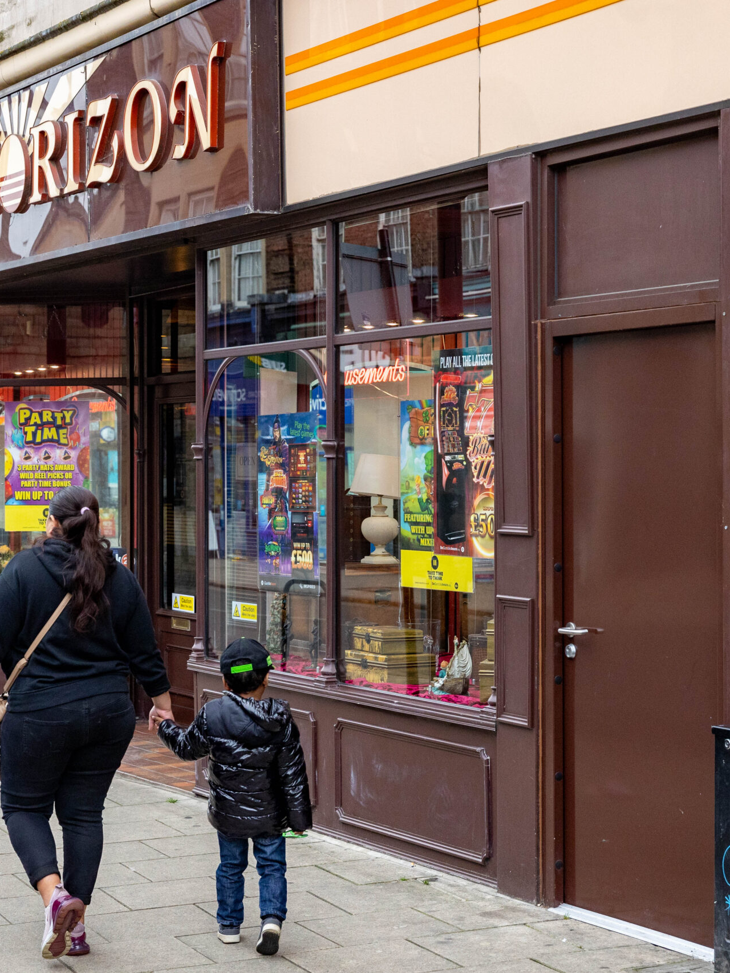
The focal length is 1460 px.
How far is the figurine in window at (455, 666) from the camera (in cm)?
685.5
